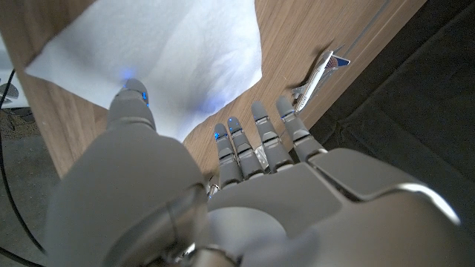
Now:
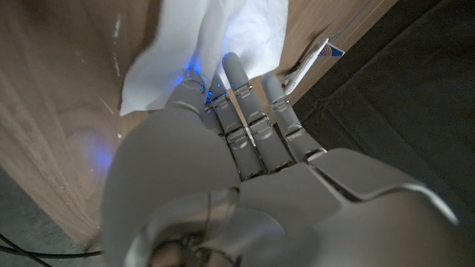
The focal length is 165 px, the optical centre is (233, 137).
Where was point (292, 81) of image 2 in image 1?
[302, 95]
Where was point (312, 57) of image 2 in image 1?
[320, 70]
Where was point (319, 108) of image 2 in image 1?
[338, 129]
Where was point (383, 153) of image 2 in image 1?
[420, 177]
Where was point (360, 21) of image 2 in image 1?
[368, 40]
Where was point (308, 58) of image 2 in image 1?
[316, 72]
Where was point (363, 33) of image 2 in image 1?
[376, 53]
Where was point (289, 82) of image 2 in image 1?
[300, 96]
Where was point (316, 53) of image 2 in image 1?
[323, 66]
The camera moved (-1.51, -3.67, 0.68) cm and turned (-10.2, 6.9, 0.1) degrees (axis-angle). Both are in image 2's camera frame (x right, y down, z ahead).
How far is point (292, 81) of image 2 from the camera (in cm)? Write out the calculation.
Match in image 1: (302, 95)
Lens distortion: small
With the camera's turn undone = (302, 95) rotated by (10.2, -6.9, -0.1) degrees = (283, 64)
Shift in y = 64 - 81 = -17 px
Pixels from centre = 64 - 137 = -73 px
Depth = (focal length * move down - pixels from centre * move ahead) / shift = (165 * (-3.67) - (-73) * 0.68) / (-17) = (-605.55 - (-49.64)) / (-17) = -555.91 / (-17) = 32.7 cm
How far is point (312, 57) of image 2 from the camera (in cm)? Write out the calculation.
Match in image 1: (320, 70)
Lens distortion: small, but non-square pixels can throw off triangulation
Depth ~ 27.0 cm
